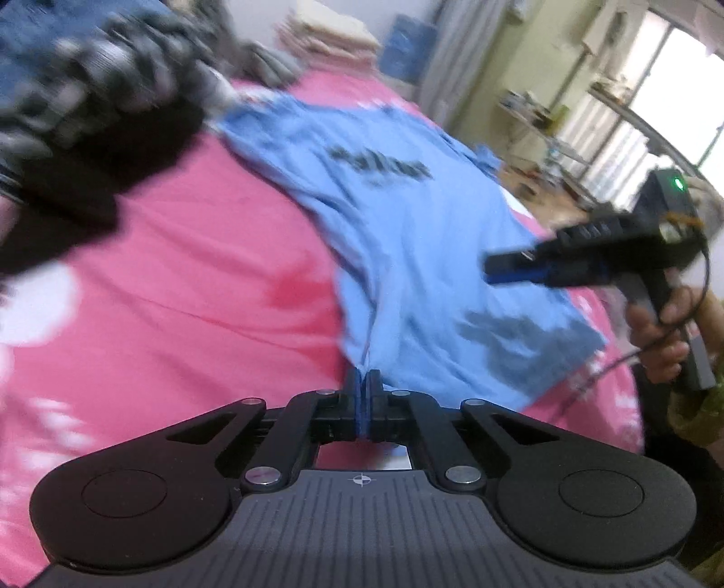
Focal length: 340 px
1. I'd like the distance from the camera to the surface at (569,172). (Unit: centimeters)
I'd say 241.2 centimeters.
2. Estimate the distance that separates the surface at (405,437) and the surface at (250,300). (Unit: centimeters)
Around 16.9 centimeters.
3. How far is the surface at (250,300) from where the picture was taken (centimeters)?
The camera is 23.2 centimeters from the surface at (250,300).
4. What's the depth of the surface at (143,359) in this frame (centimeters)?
About 17.3 centimeters.
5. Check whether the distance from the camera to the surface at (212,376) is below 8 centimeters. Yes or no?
No.
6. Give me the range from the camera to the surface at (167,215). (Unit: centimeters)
It's about 24.8 centimeters away.
